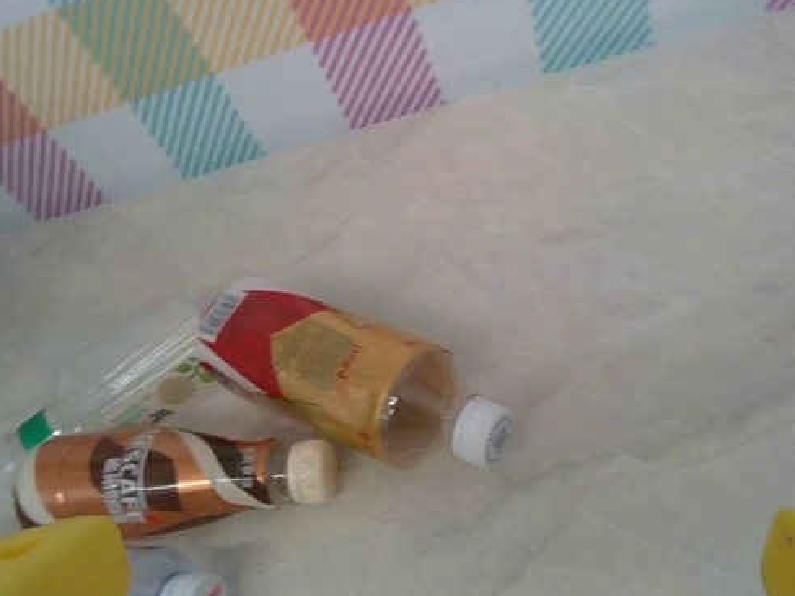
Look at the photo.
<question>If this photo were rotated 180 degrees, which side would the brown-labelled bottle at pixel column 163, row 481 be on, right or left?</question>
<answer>right</answer>
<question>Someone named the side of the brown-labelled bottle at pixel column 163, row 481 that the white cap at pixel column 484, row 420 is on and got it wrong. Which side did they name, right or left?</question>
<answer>left</answer>
